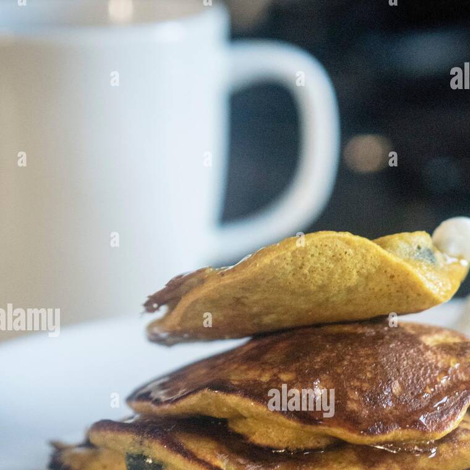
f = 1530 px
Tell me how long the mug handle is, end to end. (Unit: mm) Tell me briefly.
I'd guess 65 millimetres.
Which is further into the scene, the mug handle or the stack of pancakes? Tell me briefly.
The mug handle lies farther out.
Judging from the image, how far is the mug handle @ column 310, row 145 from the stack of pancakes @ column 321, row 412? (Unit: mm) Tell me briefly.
Straight line: 259 millimetres.
